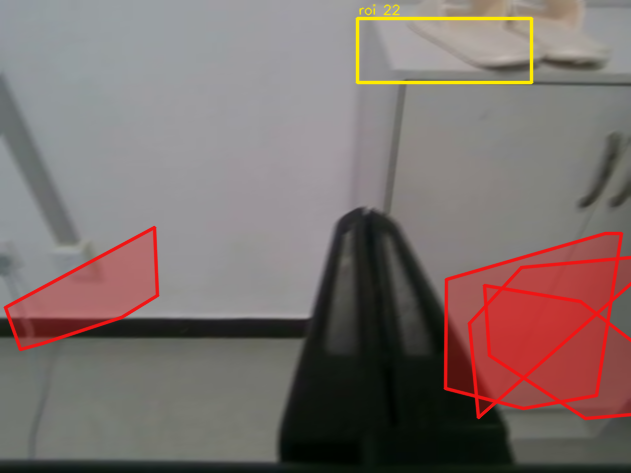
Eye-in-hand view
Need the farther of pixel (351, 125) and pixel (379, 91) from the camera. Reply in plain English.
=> Ranking pixel (351, 125) and pixel (379, 91) by depth, the farther comes out as pixel (351, 125).
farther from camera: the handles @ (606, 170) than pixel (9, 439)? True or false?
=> False.
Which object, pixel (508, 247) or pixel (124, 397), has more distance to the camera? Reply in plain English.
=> Looking at pixel (508, 247) and pixel (124, 397), the one further back is pixel (124, 397).
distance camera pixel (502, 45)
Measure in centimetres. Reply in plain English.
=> Looking through the camera, pixel (502, 45) is about 34.3 cm away.
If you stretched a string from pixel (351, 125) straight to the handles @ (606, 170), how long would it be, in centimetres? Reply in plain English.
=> distance from pixel (351, 125) to the handles @ (606, 170) is roughly 33.1 cm
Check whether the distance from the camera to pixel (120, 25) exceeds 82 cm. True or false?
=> False.
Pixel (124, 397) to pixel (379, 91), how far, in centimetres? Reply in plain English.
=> The estimated distance from pixel (379, 91) to pixel (124, 397) is 73.4 cm.
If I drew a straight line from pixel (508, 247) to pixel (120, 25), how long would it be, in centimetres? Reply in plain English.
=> The vector from pixel (508, 247) to pixel (120, 25) has a length of 53.0 cm.
